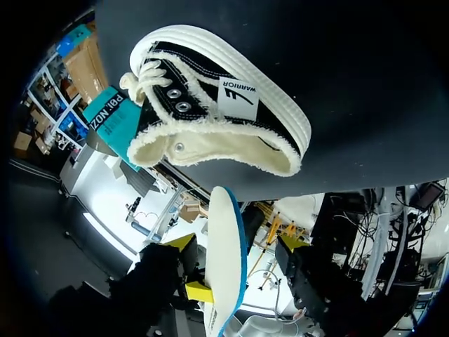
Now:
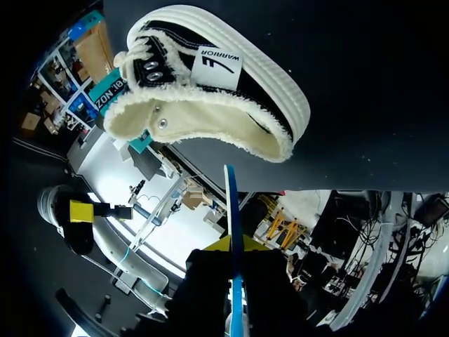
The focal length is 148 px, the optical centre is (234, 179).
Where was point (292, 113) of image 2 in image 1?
[299, 135]
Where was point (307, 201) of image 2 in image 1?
[303, 203]
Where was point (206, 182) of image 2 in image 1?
[202, 194]
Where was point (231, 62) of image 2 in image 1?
[250, 94]
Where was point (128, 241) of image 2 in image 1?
[130, 261]
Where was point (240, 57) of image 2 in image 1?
[255, 87]
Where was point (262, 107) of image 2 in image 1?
[278, 135]
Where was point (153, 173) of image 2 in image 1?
[147, 190]
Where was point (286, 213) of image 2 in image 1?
[283, 216]
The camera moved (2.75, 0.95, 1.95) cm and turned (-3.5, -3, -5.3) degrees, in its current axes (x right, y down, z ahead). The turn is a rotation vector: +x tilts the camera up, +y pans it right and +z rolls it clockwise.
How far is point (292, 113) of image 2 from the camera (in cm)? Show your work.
Same point in image 1: (299, 135)
Lens distortion: too large to triangulate
Depth ≈ 10.3 cm
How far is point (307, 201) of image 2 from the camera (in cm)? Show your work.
Same point in image 1: (303, 203)
Lens distortion: too large to triangulate
Depth ≈ 192.4 cm
